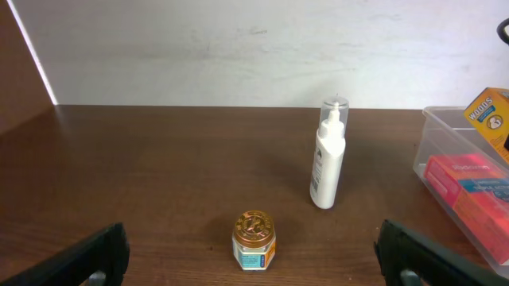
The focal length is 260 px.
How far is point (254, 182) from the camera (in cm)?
39.2
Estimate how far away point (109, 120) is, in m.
0.584
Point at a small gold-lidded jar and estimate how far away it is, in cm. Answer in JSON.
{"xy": [253, 237], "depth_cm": 24.8}
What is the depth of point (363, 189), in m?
0.376
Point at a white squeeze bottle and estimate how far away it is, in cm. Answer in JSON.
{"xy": [329, 151], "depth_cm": 29.5}
